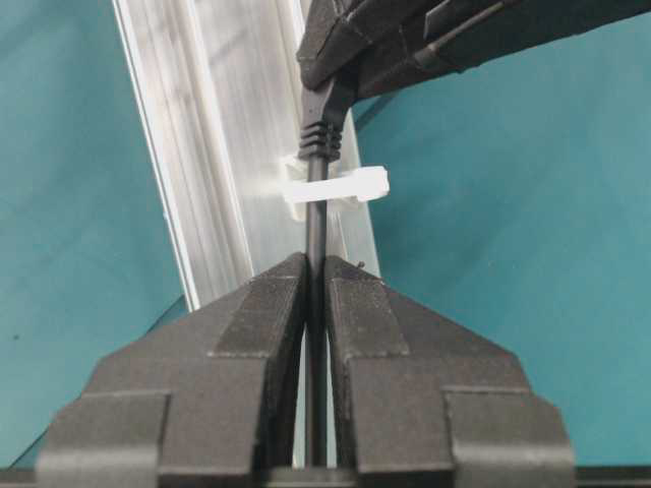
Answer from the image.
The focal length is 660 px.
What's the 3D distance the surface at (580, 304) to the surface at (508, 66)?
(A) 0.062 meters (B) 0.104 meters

(B)

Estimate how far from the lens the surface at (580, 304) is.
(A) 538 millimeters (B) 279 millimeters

(B)

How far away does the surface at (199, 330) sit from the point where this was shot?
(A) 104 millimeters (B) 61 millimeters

(A)

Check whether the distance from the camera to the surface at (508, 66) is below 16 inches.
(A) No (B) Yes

(B)

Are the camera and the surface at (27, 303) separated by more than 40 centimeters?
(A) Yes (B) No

(B)

